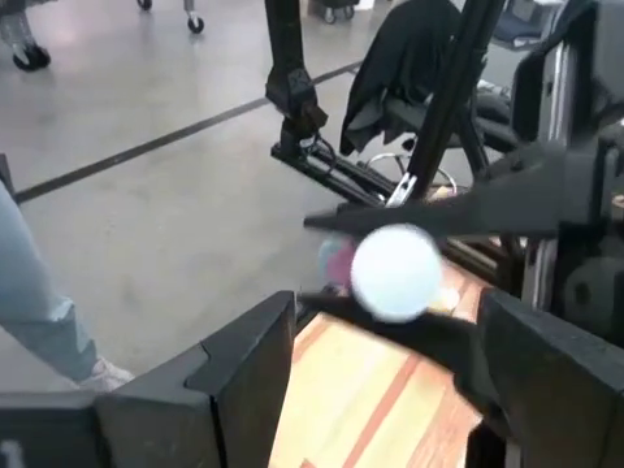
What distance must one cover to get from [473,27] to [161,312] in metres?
1.323

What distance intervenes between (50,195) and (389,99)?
4.666 feet

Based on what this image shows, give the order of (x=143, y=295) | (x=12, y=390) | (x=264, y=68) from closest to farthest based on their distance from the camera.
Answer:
(x=12, y=390), (x=143, y=295), (x=264, y=68)

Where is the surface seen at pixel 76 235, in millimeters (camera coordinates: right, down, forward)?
(-886, 8, 1668)

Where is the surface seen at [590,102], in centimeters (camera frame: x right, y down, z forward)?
(9.0, -4.2, 12.8)

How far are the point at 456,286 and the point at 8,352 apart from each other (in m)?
1.345

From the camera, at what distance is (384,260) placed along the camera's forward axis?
124 millimetres

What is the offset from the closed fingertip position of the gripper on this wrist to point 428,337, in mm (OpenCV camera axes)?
(17, 14, 23)

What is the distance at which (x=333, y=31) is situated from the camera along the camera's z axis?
360.7 cm

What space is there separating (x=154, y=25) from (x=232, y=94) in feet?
3.587

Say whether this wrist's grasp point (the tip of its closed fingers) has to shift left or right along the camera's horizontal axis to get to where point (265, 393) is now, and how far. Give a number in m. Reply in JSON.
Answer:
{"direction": "left", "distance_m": 0.029}

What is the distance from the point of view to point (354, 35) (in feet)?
11.850

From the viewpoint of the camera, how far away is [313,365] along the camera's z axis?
50.1 centimetres

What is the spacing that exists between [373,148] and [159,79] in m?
1.452

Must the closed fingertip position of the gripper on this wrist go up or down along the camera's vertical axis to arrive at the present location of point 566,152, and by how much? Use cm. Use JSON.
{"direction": "up", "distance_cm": 4.3}

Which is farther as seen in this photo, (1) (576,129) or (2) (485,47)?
(2) (485,47)

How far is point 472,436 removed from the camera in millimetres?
167

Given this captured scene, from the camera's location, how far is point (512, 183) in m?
0.124

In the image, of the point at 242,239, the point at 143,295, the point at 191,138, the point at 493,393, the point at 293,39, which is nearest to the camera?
the point at 493,393

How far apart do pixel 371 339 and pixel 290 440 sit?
0.159 metres

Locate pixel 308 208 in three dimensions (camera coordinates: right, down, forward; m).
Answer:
(-0.010, -0.116, 1.963)

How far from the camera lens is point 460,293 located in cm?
61.4

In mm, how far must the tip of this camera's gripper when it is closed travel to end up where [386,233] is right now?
26

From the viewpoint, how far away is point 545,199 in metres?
0.119

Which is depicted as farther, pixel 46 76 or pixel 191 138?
pixel 46 76

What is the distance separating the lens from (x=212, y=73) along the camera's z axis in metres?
2.774

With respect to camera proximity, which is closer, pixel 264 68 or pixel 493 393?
pixel 493 393
